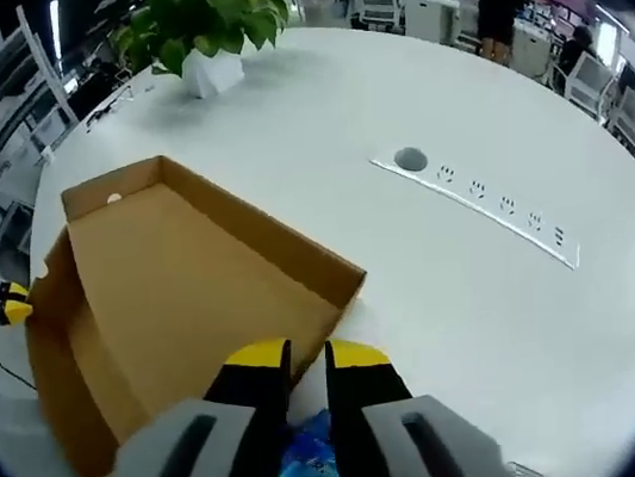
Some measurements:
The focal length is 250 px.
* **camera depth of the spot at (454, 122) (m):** 0.306
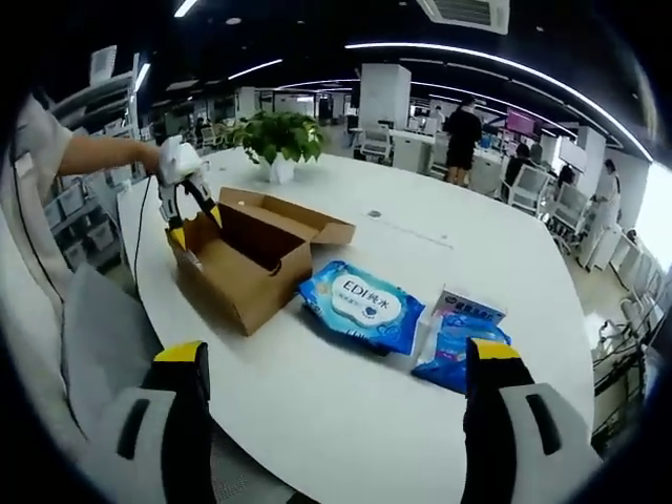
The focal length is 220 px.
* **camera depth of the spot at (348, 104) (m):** 5.066
